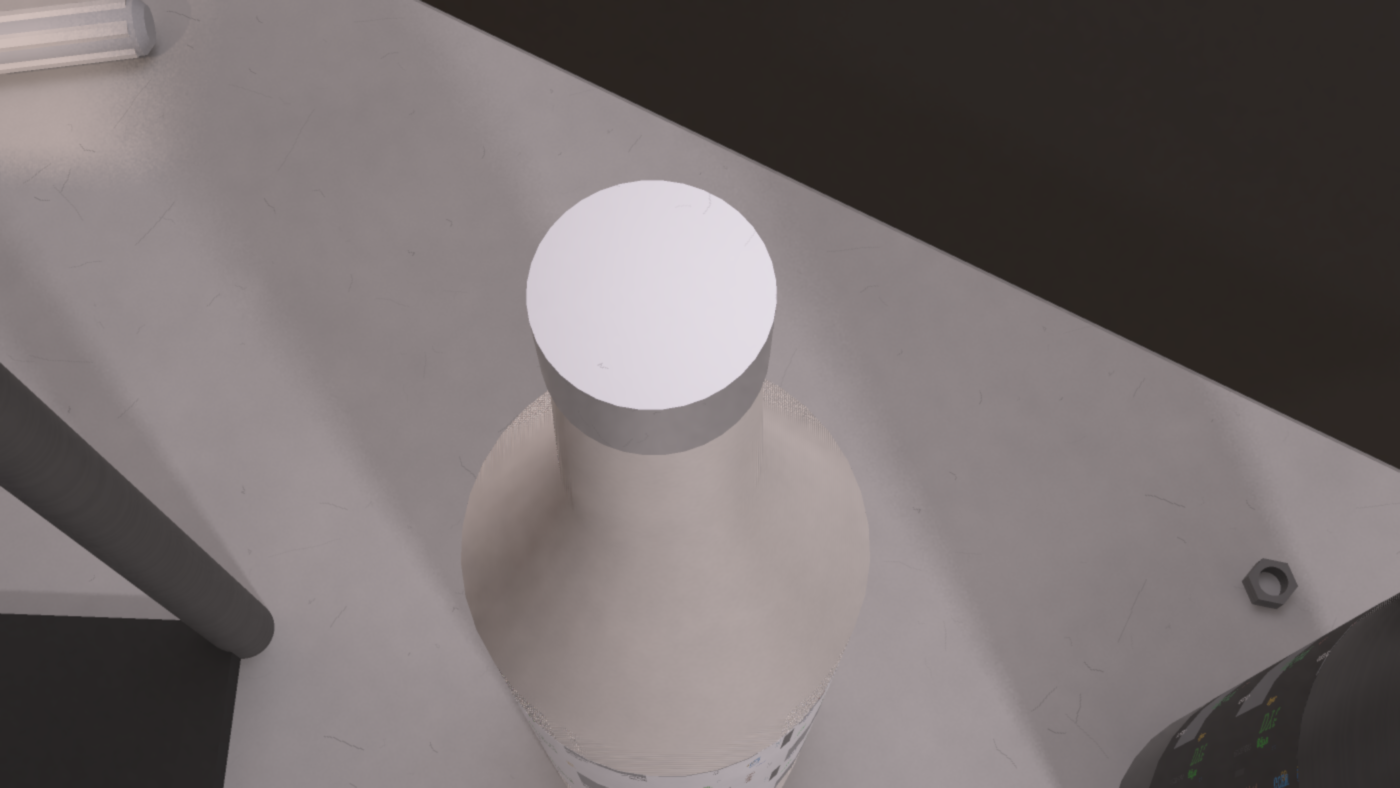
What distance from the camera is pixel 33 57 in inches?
21.18

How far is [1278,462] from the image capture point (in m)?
0.505

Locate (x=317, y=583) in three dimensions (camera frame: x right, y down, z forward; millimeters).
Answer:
(-115, 57, 490)

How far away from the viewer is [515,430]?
0.298 m

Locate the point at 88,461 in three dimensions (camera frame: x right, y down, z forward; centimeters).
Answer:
(-12.6, 1.4, 33.6)

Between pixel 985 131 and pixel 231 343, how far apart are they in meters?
0.537

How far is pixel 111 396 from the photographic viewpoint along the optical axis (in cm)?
51.1

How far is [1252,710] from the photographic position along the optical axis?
0.363m

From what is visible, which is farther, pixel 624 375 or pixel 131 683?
pixel 131 683

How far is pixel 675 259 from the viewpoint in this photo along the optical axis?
7.76 inches

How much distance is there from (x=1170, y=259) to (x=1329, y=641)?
645 mm

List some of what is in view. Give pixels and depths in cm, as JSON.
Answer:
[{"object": "nut", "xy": [1279, 573], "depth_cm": 48.9}]

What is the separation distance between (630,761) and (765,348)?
5.38 inches

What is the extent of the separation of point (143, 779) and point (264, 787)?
0.109 ft

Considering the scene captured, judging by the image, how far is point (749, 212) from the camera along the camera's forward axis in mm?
534

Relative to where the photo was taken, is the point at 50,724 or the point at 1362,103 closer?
the point at 50,724

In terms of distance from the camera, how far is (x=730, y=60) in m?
1.007

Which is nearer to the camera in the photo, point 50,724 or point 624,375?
point 624,375
